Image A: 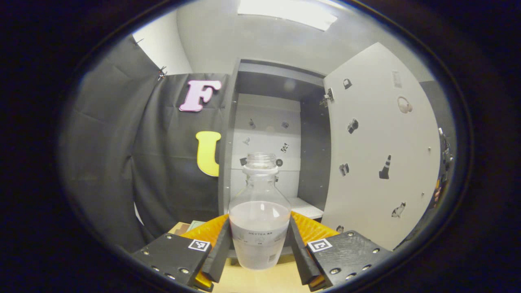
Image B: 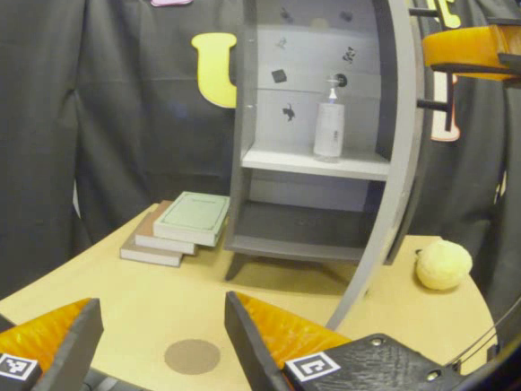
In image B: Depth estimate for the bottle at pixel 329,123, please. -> 595 mm
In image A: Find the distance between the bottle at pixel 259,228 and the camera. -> 90 mm
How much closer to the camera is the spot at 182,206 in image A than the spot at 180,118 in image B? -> 318 mm
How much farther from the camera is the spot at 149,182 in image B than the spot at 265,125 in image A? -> 381 mm
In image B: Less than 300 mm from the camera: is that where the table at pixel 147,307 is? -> Nope
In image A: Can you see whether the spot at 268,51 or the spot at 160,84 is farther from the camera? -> The spot at 268,51
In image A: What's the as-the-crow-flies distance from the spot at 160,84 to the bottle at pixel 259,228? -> 1314 mm
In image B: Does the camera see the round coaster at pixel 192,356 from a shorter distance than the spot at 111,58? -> Yep
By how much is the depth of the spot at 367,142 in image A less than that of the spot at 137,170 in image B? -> 782 mm
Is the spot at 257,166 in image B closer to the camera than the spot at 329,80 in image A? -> Nope
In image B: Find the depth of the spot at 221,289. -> 680 mm
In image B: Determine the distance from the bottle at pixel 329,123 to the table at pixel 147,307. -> 606 mm
